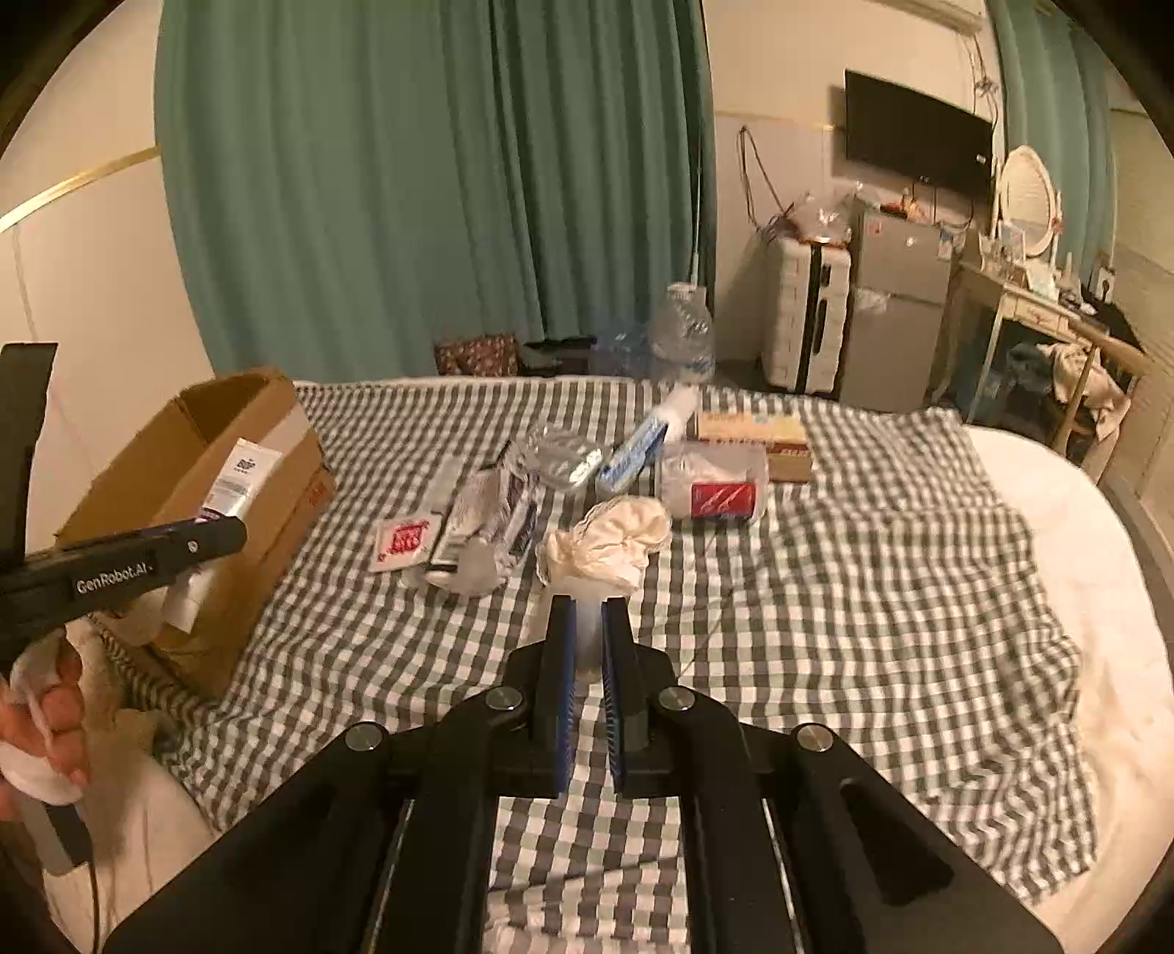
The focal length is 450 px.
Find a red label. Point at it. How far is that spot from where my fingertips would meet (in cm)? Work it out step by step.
Where the fingertips would meet: pixel (589, 617), depth: about 12.9 cm
Red label: pixel (711, 498), depth: about 32.9 cm
Forward = object depth - fingertip depth = 32.9 - 12.9 = 20.0 cm
Right of the fingertips: about 9.2 cm
Down from the fingertips: about -3.2 cm
Straight-line distance = sqrt(forward^2 + right^2 + down^2) = sqrt(20.0^2 + 9.2^2 + (-3.2)^2) = 22.2 cm
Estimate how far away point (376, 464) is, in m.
0.458
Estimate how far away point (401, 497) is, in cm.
41.7
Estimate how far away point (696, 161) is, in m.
1.480
